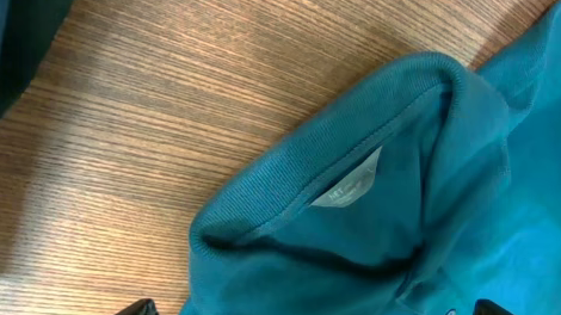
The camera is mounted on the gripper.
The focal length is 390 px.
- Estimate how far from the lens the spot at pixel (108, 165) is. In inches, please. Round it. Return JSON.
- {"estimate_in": 7}
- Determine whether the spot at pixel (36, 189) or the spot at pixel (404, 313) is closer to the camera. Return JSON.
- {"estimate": "spot at pixel (36, 189)"}
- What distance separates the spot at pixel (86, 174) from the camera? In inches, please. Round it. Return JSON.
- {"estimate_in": 7}
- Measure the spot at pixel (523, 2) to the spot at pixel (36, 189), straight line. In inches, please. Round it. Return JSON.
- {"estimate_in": 10}
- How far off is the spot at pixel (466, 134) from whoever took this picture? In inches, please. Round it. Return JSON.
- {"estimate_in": 8}
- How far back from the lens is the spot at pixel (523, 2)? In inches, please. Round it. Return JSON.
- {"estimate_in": 8}
